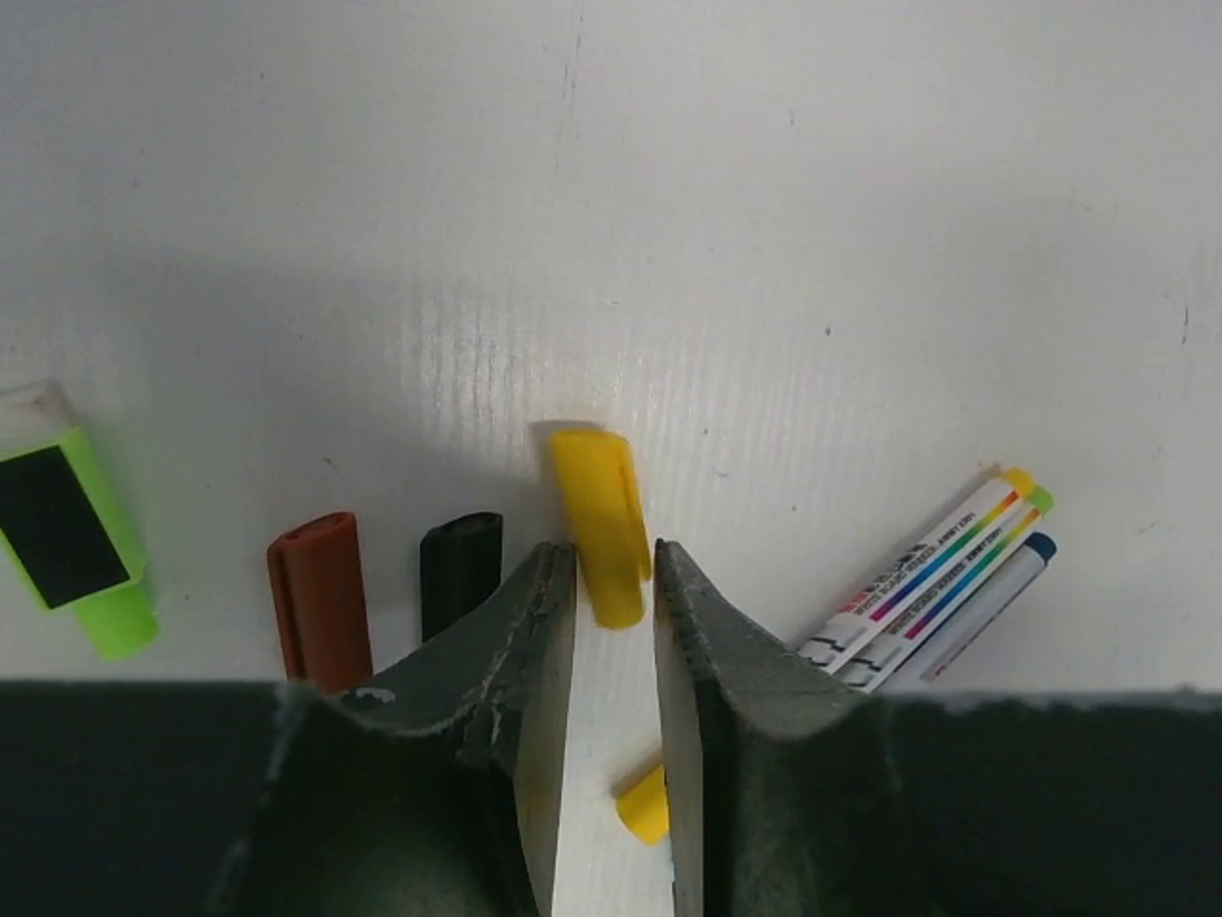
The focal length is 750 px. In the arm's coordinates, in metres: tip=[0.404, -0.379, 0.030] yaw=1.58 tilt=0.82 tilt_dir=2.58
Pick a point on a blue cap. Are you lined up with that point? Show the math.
Blue cap: pixel (1037, 539)
Spot straight below the gripper: (612, 556)
Offset right in the image ~ 0.139 m
Offset up in the image ~ -0.017 m, ignoring height (the point only appears above the landing spot because of the viewpoint)
Image right, in the arm's axes = (cos(yaw), sin(yaw)) = (cos(1.58), sin(1.58)) = (-0.009, 1.000)
Image up, in the arm's axes = (-sin(yaw), cos(yaw)) = (-1.000, -0.009)
Move = offset right * image right + offset up * image up = 0.139 * (-0.009, 1.000) + (-0.017) * (-1.000, -0.009) = (0.016, 0.139) m
New position = tip + move = (0.404, -0.379) + (0.016, 0.139) = (0.420, -0.240) m
Distance to move = sqrt(0.016**2 + 0.139**2) = 0.140 m
Lined up (within 0.02 m)? 0.140 >= 0.02, so no
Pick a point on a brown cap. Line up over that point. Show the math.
Brown cap: pixel (312, 558)
Spot straight below the gripper: (612, 556)
Offset right in the image ~ -0.056 m
Offset up in the image ~ 0.009 m
Image right, in the arm's axes = (cos(yaw), sin(yaw)) = (cos(1.58), sin(1.58)) = (-0.009, 1.000)
Image up, in the arm's axes = (-sin(yaw), cos(yaw)) = (-1.000, -0.009)
Move = offset right * image right + offset up * image up = -0.056 * (-0.009, 1.000) + 0.009 * (-1.000, -0.009) = (-0.008, -0.056) m
New position = tip + move = (0.404, -0.379) + (-0.008, -0.056) = (0.396, -0.435) m
Distance to move = sqrt((-0.008)**2 + (-0.056)**2) = 0.057 m
Lined up already (within 0.02 m)? 0.057 >= 0.02, so no
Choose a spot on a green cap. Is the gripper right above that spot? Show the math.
Green cap: pixel (117, 616)
Spot straight below the gripper: (612, 556)
Offset right in the image ~ -0.083 m
Offset up in the image ~ 0.004 m
Image right, in the arm's axes = (cos(yaw), sin(yaw)) = (cos(1.58), sin(1.58)) = (-0.009, 1.000)
Image up, in the arm's axes = (-sin(yaw), cos(yaw)) = (-1.000, -0.009)
Move = offset right * image right + offset up * image up = -0.083 * (-0.009, 1.000) + 0.004 * (-1.000, -0.009) = (-0.003, -0.083) m
New position = tip + move = (0.404, -0.379) + (-0.003, -0.083) = (0.401, -0.462) m
Distance to move = sqrt((-0.003)**2 + (-0.083)**2) = 0.083 m
Lined up (within 0.02 m)? 0.083 >= 0.02, so no
